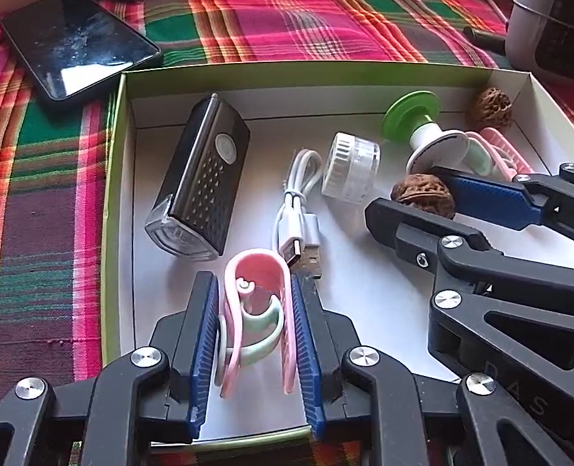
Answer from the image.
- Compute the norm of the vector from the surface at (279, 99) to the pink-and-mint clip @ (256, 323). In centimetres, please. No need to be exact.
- Around 11 centimeters
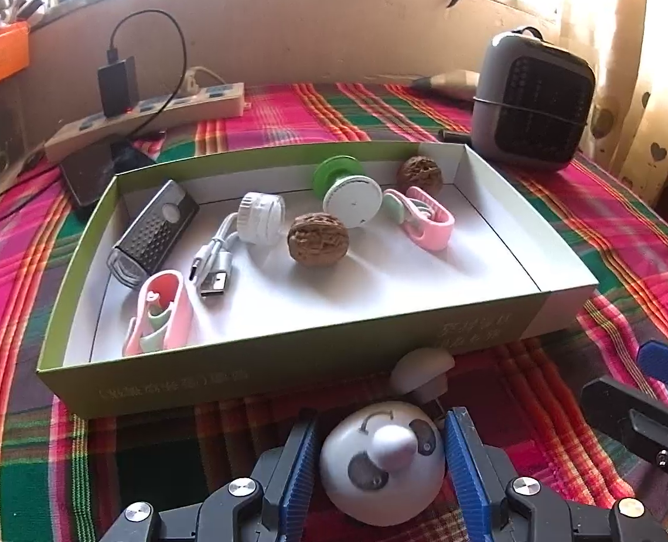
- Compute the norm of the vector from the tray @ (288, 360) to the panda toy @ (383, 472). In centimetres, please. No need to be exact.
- Around 4 centimeters
